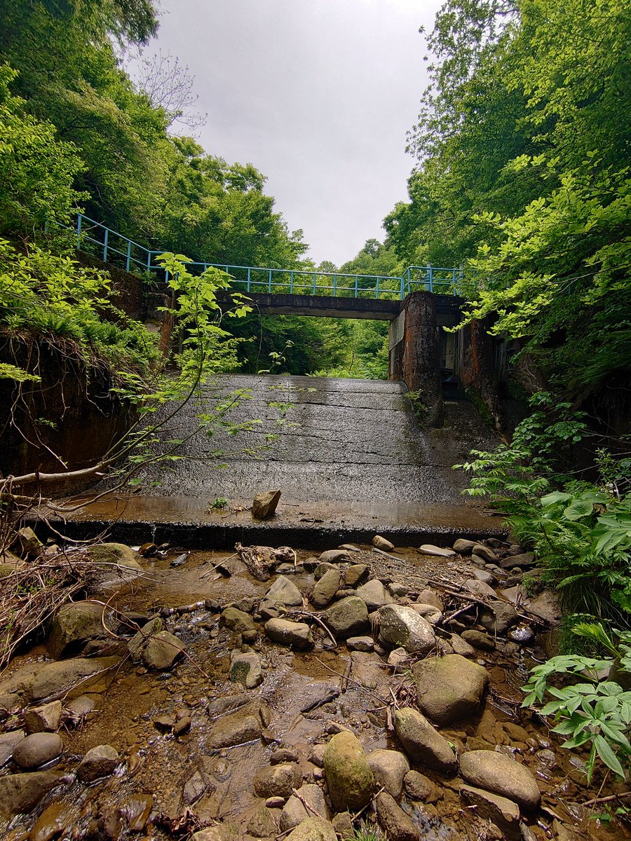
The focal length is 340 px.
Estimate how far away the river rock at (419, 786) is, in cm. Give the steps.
Edges: (403, 778), (438, 798)
True size ≈ 16.1 cm
Size in the image = √((438 - 403)² + (798 - 778)²) = 40 px
Distance from the camera = focal length · true size / size in the image = 340 · 16.1 / 40 = 136.9 cm
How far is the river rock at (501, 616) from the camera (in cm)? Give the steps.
Edges: (485, 630), (511, 604)
True size ≈ 26.3 cm
Size in the image = √((511 - 485)² + (630 - 604)²) = 37 px
Distance from the camera = focal length · true size / size in the image = 340 · 26.3 / 37 = 241.7 cm
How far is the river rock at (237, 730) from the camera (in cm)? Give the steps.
Edges: (207, 737), (262, 727)
True size ≈ 26.2 cm
Size in the image = √((262 - 207)² + (737 - 727)²) = 56 px
Distance from the camera = focal length · true size / size in the image = 340 · 26.2 / 56 = 159.1 cm
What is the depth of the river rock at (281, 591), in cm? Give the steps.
Edges: (264, 599), (302, 599)
True size ≈ 30.5 cm
Size in the image = 302 - 264 = 38 px
Distance from the camera = focal length · true size / size in the image = 340 · 30.5 / 38 = 272.9 cm
